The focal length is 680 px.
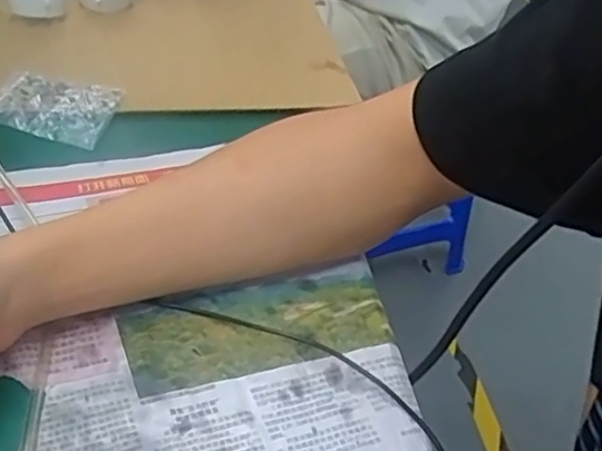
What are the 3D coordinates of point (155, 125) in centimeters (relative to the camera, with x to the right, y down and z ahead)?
(-10.8, -7.4, 49.5)

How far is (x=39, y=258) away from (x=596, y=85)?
26.4 cm

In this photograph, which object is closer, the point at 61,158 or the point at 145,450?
the point at 145,450

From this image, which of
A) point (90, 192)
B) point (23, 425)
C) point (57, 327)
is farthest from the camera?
point (90, 192)

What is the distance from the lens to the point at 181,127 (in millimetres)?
501

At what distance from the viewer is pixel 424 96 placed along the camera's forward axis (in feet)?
1.281

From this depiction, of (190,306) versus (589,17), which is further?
(190,306)

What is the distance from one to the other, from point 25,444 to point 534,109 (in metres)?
0.283

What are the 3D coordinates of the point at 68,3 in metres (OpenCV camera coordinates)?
(-0.217, -0.208, 0.619)

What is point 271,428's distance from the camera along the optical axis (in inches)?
12.90

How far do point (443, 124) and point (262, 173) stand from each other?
0.319ft

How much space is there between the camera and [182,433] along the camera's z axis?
1.037ft

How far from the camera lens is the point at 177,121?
1.649ft

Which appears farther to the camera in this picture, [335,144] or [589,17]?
[335,144]

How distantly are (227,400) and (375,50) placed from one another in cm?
79.1

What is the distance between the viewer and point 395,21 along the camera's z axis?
1.027 meters

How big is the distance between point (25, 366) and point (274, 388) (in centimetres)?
12.9

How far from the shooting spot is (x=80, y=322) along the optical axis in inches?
13.92

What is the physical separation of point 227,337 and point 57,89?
264 mm

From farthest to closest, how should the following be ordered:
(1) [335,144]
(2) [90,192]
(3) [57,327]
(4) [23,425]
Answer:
(2) [90,192], (1) [335,144], (3) [57,327], (4) [23,425]

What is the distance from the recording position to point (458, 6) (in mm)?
1039

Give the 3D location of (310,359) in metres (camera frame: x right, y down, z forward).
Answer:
(0.005, 0.072, 0.364)

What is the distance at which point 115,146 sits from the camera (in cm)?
47.9
